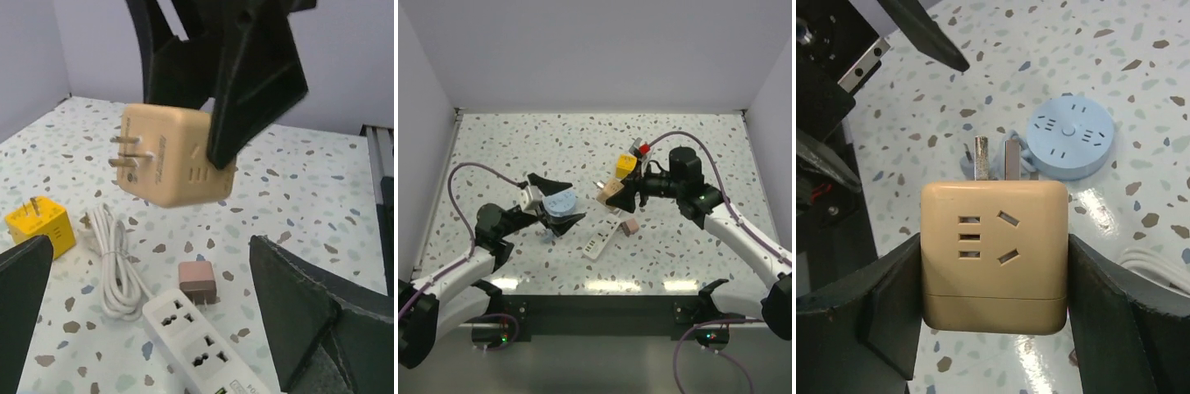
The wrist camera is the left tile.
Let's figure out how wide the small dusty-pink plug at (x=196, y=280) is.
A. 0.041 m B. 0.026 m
A. 0.041 m
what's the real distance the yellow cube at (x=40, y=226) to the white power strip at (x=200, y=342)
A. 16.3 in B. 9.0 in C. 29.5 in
B. 9.0 in
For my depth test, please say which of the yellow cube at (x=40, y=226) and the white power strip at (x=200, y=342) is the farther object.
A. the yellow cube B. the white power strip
A. the yellow cube
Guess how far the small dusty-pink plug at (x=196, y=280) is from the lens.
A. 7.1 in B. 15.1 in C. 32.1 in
B. 15.1 in
